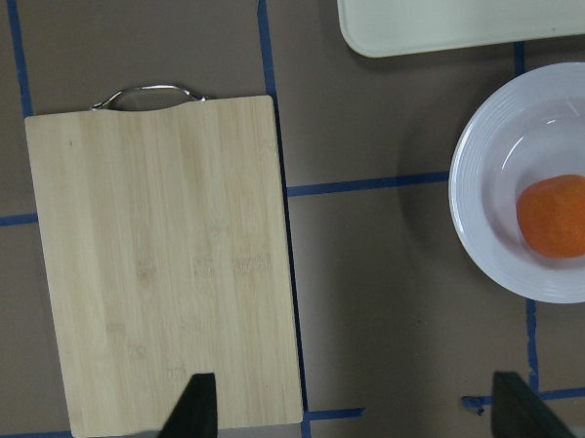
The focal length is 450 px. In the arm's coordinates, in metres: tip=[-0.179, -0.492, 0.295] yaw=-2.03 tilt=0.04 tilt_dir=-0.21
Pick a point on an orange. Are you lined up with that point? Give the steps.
Orange: pixel (563, 213)
Where the gripper would land: (332, 255)
Error right in the image ≈ 0.196 m
Error up in the image ≈ 0.043 m
Image right, in the arm's axes = (cos(yaw), sin(yaw)) = (cos(-2.03), sin(-2.03)) = (-0.443, -0.896)
Image up, in the arm's axes = (-sin(yaw), cos(yaw)) = (0.896, -0.443)
Move = error right * image right + error up * image up = 0.196 * (-0.443, -0.896) + 0.043 * (0.896, -0.443) = (-0.048, -0.195) m
Target = tip + move = (-0.179, -0.492) + (-0.048, -0.195) = (-0.227, -0.687) m
Distance to move = sqrt((-0.048)^2 + (-0.195)^2) = 0.201 m
Lined up (within 0.02 m)? 0.201 >= 0.02, so no
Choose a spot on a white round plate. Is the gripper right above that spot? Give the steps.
White round plate: pixel (554, 122)
Where the gripper would land: (332, 255)
Error right in the image ≈ 0.213 m
Error up in the image ≈ 0.127 m
Image right, in the arm's axes = (cos(yaw), sin(yaw)) = (cos(-2.03), sin(-2.03)) = (-0.443, -0.896)
Image up, in the arm's axes = (-sin(yaw), cos(yaw)) = (0.896, -0.443)
Move = error right * image right + error up * image up = 0.213 * (-0.443, -0.896) + 0.127 * (0.896, -0.443) = (0.019, -0.247) m
Target = tip + move = (-0.179, -0.492) + (0.019, -0.247) = (-0.160, -0.739) m
Distance to move = sqrt(0.019^2 + (-0.247)^2) = 0.248 m
Lined up (within 0.02 m)? 0.248 >= 0.02, so no
